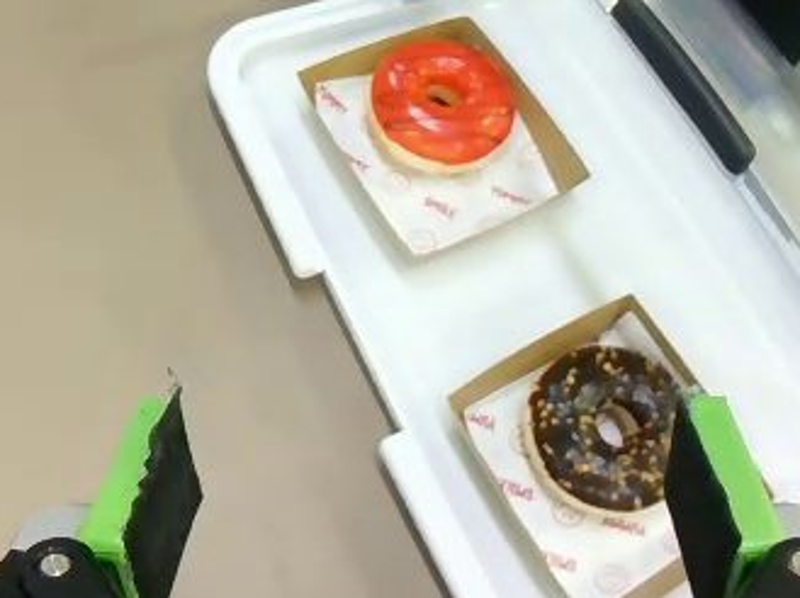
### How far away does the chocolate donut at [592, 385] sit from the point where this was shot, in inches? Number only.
17.5

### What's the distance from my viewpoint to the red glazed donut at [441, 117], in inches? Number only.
20.5

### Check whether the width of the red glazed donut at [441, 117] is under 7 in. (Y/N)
Y

